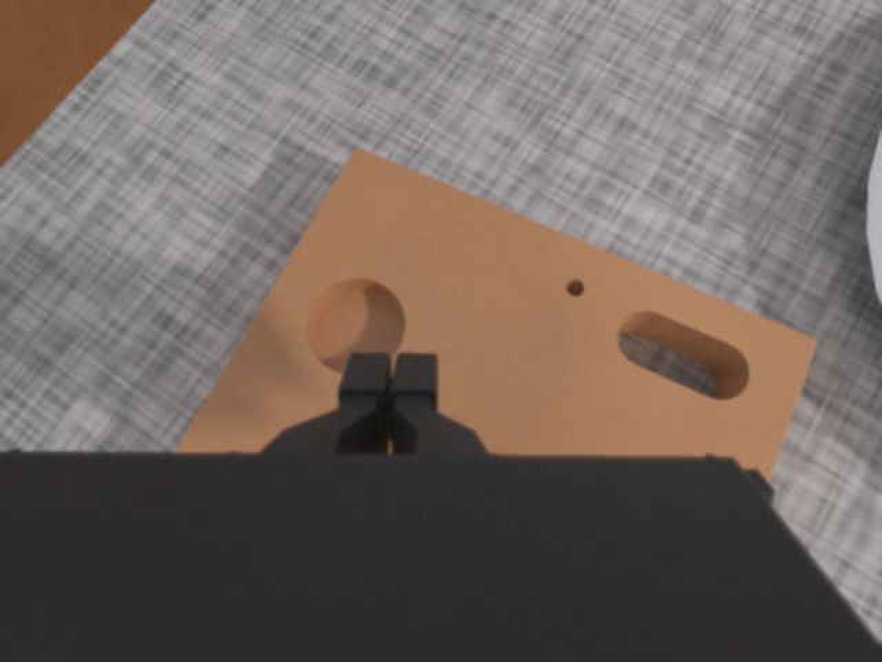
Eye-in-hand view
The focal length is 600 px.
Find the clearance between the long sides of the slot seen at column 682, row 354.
0.017 metres

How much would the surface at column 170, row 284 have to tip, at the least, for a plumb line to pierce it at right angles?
0°

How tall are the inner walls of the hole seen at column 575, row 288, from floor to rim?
0.007 metres

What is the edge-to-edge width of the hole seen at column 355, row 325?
0.029 metres

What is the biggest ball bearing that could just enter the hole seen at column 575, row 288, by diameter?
0.005 metres

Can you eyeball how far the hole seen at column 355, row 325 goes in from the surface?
0.010 metres

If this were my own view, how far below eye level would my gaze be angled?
74°

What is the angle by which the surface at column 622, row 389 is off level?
0°

